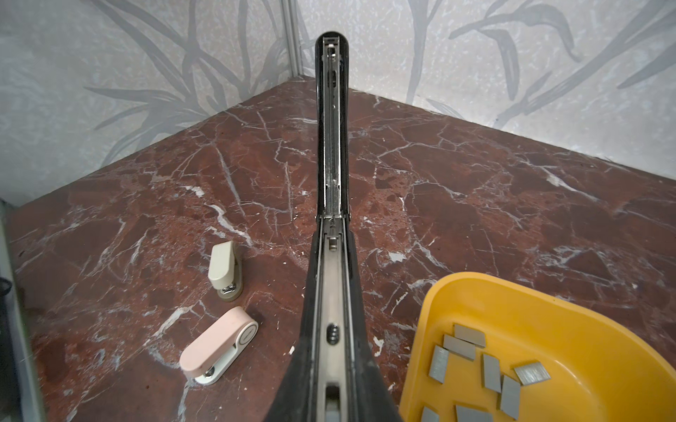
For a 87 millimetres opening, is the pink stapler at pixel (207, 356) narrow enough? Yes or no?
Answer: Yes
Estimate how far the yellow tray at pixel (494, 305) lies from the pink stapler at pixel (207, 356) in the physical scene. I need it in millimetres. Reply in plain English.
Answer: Roughly 258 millimetres.
